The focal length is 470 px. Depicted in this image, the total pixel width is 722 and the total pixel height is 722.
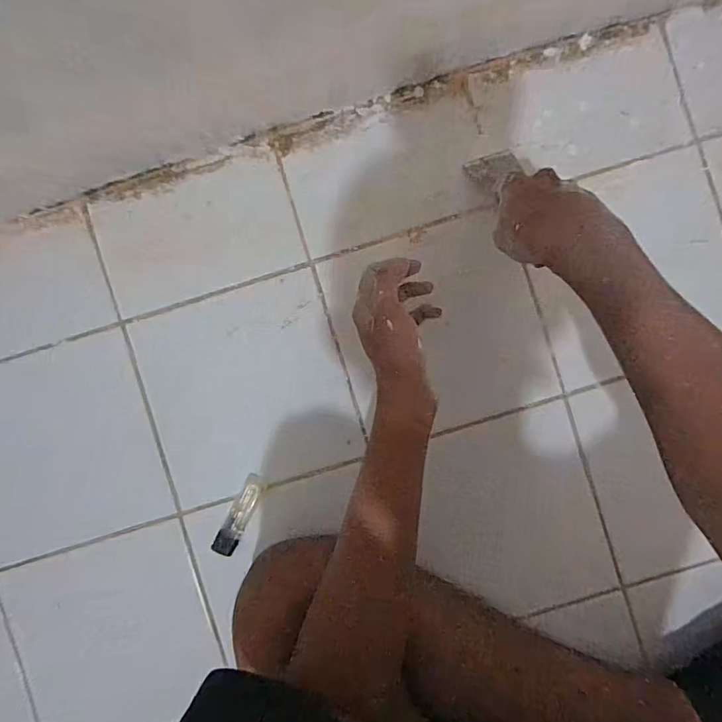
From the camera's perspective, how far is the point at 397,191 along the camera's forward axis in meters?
0.464

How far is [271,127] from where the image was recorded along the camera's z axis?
0.462 m

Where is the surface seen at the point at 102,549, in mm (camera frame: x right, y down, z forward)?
(-308, 224, 556)

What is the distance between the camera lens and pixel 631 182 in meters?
0.465

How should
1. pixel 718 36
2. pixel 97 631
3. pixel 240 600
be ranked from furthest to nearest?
pixel 97 631 → pixel 718 36 → pixel 240 600

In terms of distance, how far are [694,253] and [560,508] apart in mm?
289

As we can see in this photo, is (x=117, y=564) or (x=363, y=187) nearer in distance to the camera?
(x=363, y=187)

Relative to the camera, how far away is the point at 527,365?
471 millimetres

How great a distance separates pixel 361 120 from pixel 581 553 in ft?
1.595

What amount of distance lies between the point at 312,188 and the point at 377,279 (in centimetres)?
17.1

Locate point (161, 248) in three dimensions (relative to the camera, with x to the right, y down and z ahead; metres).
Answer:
(-0.201, -0.114, 0.472)

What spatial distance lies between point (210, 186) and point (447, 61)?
264mm

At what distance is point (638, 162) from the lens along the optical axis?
0.463 meters

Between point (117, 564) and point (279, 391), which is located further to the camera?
point (117, 564)

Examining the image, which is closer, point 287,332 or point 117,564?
point 287,332

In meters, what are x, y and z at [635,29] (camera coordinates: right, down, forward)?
(0.272, -0.328, 0.463)

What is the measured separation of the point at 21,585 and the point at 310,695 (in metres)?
0.354

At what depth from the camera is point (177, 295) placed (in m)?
0.473

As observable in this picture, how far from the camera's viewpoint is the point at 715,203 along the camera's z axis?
461 mm

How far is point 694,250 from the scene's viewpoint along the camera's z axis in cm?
46.7

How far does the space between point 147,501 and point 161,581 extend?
11.2cm

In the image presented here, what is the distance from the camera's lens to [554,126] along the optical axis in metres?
0.461

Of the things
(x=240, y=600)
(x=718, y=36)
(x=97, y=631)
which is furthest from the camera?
(x=97, y=631)
